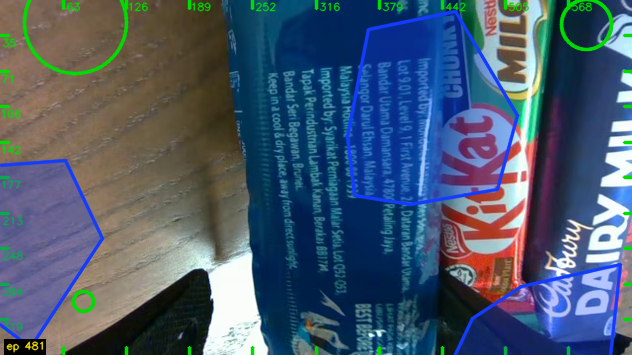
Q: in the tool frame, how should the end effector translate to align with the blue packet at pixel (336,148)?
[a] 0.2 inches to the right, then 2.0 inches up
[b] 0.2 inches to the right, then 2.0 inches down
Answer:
a
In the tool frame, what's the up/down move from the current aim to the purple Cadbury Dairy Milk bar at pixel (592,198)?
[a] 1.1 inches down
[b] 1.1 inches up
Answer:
b
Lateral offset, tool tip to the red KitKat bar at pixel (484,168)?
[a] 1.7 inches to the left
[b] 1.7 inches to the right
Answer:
b
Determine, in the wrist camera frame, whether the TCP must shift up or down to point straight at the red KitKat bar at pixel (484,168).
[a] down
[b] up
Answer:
b
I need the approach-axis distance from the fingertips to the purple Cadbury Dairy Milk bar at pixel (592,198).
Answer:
0.2 inches
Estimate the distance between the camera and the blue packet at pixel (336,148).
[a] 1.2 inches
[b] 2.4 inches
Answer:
b
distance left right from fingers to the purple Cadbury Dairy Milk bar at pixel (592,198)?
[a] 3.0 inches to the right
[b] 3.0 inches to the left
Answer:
a
